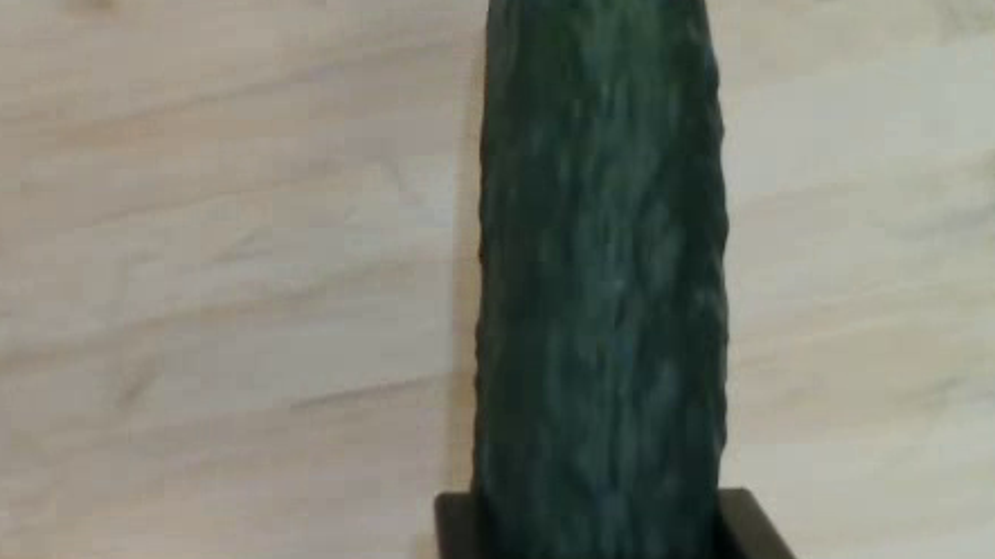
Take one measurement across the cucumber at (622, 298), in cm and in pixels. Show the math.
Actual size ≈ 3.0 cm
Edge pixels: (480, 298), (725, 298)
Size in pixels = 725 - 480 = 245 px
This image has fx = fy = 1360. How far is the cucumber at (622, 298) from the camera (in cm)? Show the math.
Distance = focal length · actual size / size in pixels = 1360 · 3.0 / 245 = 16.7 cm
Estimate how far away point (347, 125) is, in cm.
29.1
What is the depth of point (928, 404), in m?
0.265
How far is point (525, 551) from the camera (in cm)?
16.1
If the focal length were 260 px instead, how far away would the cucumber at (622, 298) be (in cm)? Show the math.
Distance = focal length · actual size / size in pixels = 260 · 3.0 / 245 = 3.2 cm
